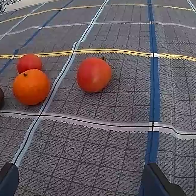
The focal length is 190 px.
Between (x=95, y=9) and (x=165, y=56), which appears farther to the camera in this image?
(x=95, y=9)

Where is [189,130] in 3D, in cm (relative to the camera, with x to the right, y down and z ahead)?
(7.6, 2.5, 13.9)

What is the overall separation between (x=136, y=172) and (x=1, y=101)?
156mm

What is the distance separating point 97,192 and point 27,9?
54.7 centimetres

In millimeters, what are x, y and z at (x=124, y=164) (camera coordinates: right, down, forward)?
(19, 47, 126)

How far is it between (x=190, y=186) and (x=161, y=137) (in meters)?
0.045

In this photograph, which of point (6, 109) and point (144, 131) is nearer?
point (144, 131)

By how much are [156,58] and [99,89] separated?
8.6 cm

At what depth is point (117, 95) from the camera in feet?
0.580

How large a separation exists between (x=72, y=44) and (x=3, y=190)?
231 mm

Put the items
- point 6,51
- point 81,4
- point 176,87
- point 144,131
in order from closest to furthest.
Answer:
point 144,131 < point 176,87 < point 6,51 < point 81,4

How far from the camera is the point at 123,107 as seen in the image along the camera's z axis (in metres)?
0.164

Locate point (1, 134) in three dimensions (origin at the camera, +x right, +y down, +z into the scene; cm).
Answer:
(-9.3, 3.4, 16.0)

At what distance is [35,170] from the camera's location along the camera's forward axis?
13.0cm

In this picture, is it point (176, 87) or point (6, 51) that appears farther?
point (6, 51)

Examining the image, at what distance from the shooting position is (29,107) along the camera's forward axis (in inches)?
7.17

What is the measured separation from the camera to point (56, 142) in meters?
0.147

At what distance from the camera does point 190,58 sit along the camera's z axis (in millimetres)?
208

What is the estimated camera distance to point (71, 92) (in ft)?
0.620

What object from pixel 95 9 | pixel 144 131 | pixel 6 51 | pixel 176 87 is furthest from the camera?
pixel 95 9

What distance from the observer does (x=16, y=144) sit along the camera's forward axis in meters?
0.150

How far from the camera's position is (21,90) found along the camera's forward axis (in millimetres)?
171

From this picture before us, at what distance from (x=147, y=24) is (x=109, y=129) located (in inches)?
8.41
